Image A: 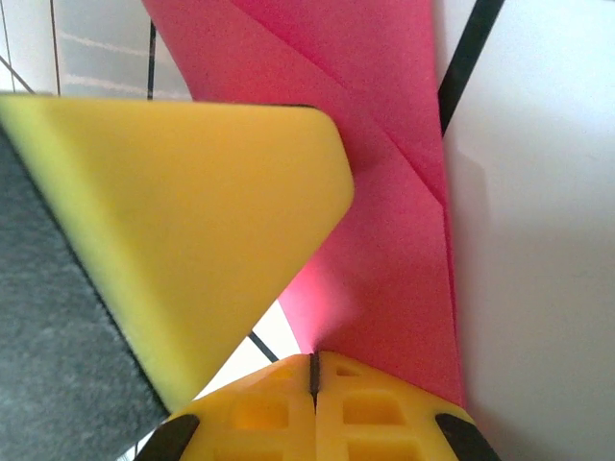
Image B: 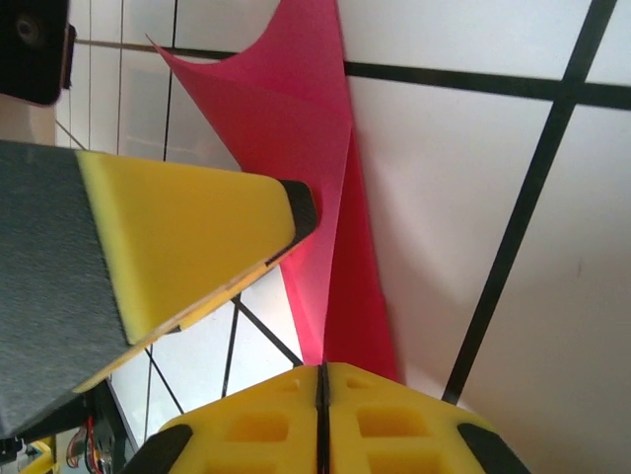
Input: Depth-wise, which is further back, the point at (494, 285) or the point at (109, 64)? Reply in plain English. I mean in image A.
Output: Of the point at (494, 285) and the point at (109, 64), the more distant from the viewpoint is the point at (109, 64).
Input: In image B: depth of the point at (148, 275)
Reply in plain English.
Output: From the lens, the point at (148, 275) is about 67 millimetres away.
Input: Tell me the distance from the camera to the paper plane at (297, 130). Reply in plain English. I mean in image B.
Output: Looking through the camera, the paper plane at (297, 130) is about 126 millimetres away.
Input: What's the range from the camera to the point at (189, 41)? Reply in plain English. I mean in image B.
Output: The point at (189, 41) lies at roughly 193 millimetres from the camera.
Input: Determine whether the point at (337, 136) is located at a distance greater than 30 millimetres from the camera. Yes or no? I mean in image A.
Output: Yes
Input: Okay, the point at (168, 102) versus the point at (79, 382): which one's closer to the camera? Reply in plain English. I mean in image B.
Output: Comparing how far the point at (168, 102) and the point at (79, 382) are from the camera, the nearer is the point at (79, 382).
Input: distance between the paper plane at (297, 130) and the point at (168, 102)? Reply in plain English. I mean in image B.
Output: Between the paper plane at (297, 130) and the point at (168, 102), the distance is 127 millimetres.
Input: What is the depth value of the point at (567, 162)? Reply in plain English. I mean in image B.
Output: The point at (567, 162) has a depth from the camera of 73 millimetres.
